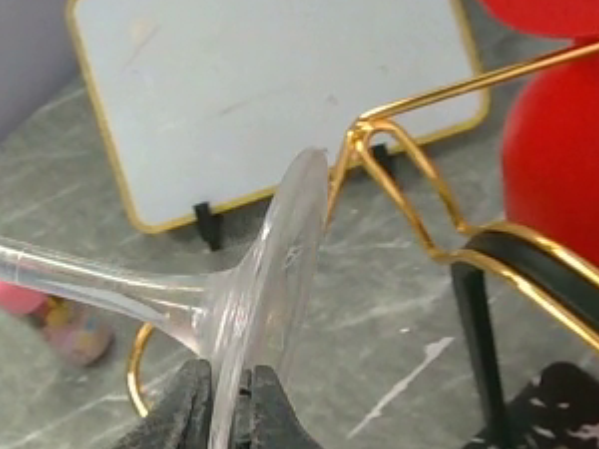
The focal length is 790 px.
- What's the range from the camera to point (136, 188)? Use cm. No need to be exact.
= 65
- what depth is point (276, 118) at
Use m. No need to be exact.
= 0.63
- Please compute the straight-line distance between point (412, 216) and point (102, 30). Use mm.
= 444
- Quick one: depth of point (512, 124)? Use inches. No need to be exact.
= 14
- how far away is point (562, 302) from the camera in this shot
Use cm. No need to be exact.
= 24
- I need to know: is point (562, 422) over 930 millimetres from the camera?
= no
